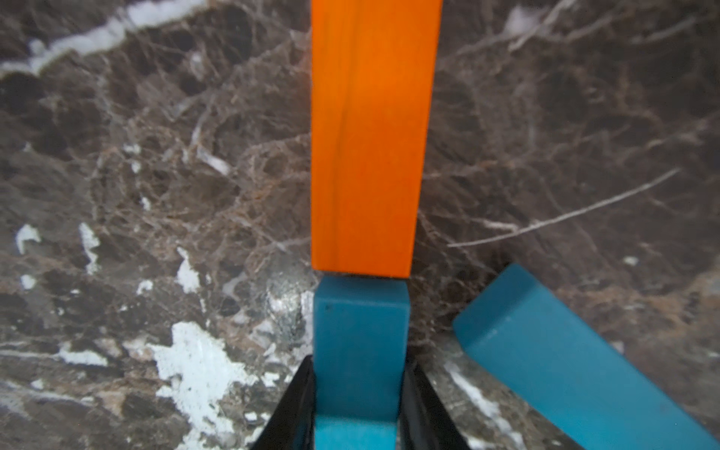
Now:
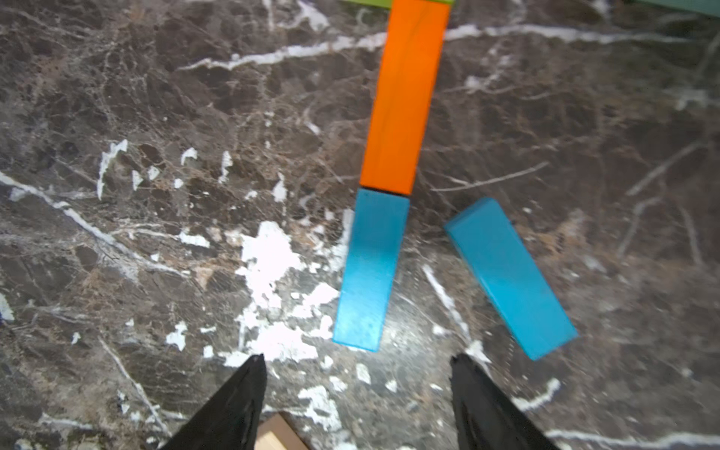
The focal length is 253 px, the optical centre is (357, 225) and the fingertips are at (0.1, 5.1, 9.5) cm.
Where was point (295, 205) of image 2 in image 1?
[218, 295]
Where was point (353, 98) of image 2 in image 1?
[277, 96]
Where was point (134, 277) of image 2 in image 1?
[21, 410]
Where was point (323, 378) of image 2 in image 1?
out of view
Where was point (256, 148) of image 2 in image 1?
[129, 213]
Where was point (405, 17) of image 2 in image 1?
out of view
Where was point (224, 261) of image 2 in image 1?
[136, 382]
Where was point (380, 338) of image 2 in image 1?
out of view
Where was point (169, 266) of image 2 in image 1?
[61, 394]
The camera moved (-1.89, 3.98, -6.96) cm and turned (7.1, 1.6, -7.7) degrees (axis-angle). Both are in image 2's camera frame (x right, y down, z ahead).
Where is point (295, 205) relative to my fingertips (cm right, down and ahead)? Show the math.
In image 1: (218, 295)
Lens distortion: small
Corrected for the turn = (218, 295) rotated by (-7.1, -1.6, 7.7) degrees = (192, 310)
Disparity in y = 310 − 205 = 105 px
Pixels from centre = 310 − 225 = 85 px
Depth = (focal length × move down − pixels from centre × move ahead) ÷ disparity = (253 × 3.98 − 85 × (-6.96)) ÷ 105 = (1006.94 − (-591.6)) ÷ 105 = 1598.54 ÷ 105 = 15.2 cm
Right of the camera = (x − centre x) × depth ÷ focal length = (295 − 357) × 15.2 ÷ 253 = -3.7 cm
Down from the camera = (y − centre y) × depth ÷ focal length = (205 − 225) × 15.2 ÷ 253 = -1.2 cm
Offset = (right, down, depth) − fingertips = (-3.7, -1.2, 15.2) − (0.1, 5.1, 9.5) = (-3.8, -6.3, 5.7) cm
Would closing now pinch that exact spot? no
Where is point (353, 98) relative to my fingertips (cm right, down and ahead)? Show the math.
In image 1: (277, 96)
Lens distortion: small
Corrected for the turn = (277, 96) rotated by (-7.1, -1.6, 7.7) degrees = (289, 123)
Disparity in x = 289 − 353 = -64 px
Pixels from centre = 289 − 357 = -68 px
Depth = (focal length × move right − pixels from centre × move ahead) ÷ disparity = (253 × (-1.89) − (-68) × (-6.96)) ÷ (-64) = (-478.17 − 473.28) ÷ (-64) = -951.45 ÷ (-64) = 14.9 cm
Right of the camera ≈ -0.2 cm
Down from the camera ≈ -7.0 cm
Offset = (right, down, depth) − fingertips = (-0.2, -7.0, 14.9) − (0.1, 5.1, 9.5) = (-0.3, -12.1, 5.4) cm
Would closing now pinch that exact spot? no
